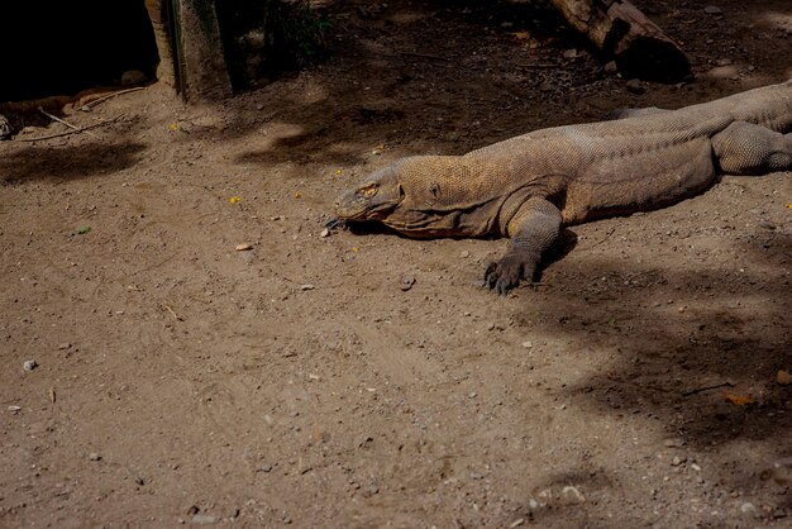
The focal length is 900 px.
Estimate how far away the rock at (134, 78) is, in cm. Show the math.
Opposite edges: (120, 79), (148, 78)
Real size ~ 24.4 cm
Apparent size = sqrt((148 - 120)**2 + (79 - 78)**2) = 28 px
Depth = focal length * real size / apparent size = 900 * 24.4 / 28 = 784.3 cm
